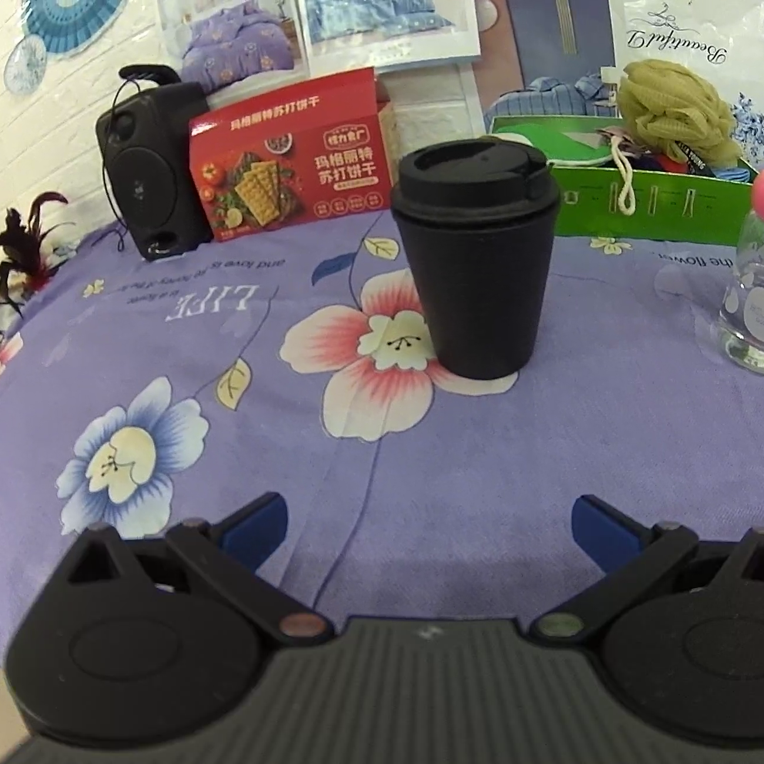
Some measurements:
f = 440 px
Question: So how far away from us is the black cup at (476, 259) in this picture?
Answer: Around 7.6 inches.

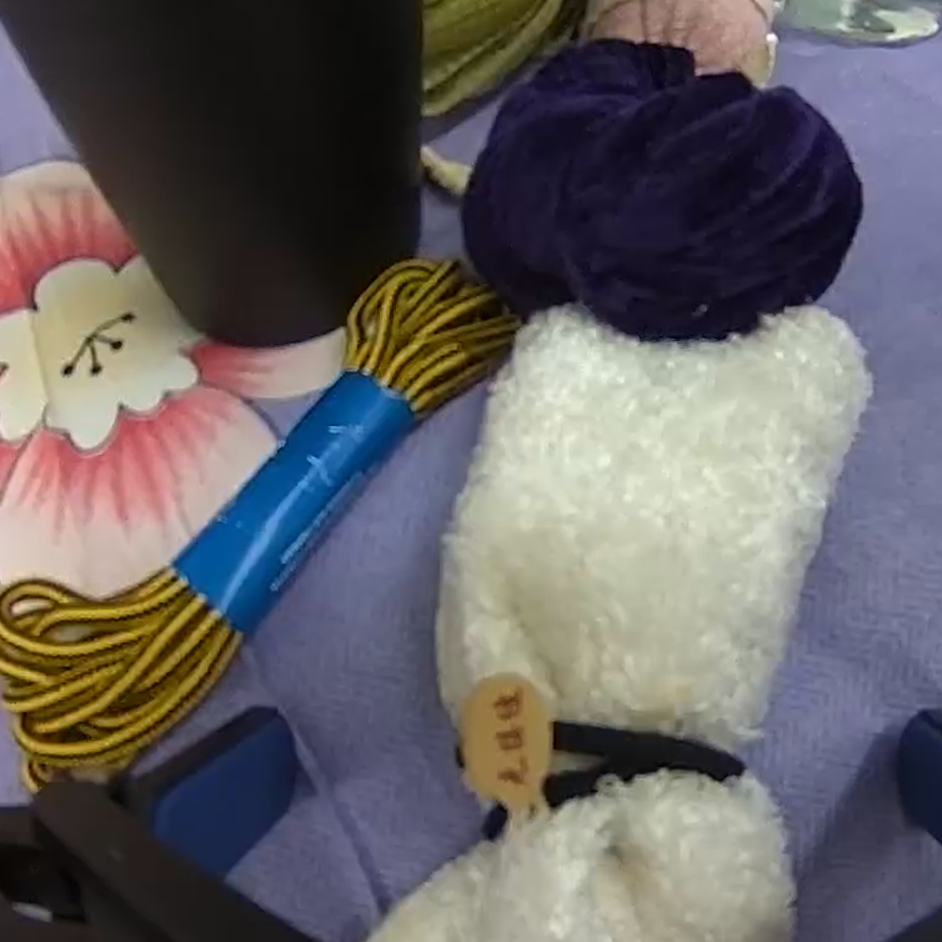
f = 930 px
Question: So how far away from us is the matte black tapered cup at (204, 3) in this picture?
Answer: Around 4.5 inches.

